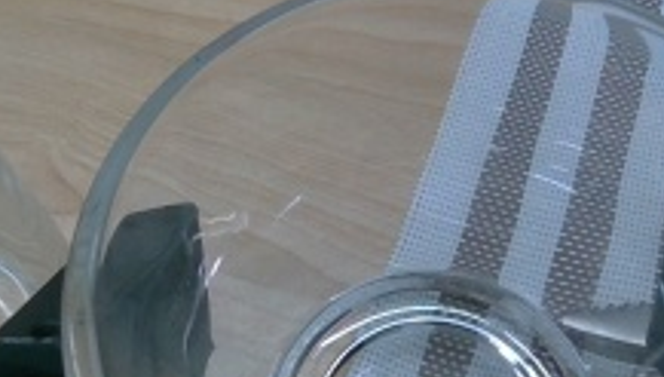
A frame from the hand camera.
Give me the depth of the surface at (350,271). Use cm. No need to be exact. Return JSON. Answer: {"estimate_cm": 15}
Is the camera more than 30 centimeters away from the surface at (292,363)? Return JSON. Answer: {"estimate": false}
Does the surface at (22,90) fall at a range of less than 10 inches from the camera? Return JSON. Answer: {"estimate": true}
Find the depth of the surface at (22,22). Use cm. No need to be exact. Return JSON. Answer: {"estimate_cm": 21}
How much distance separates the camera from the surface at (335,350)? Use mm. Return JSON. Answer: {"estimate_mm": 138}
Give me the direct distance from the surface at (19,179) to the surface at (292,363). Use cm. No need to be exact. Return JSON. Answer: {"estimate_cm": 9}
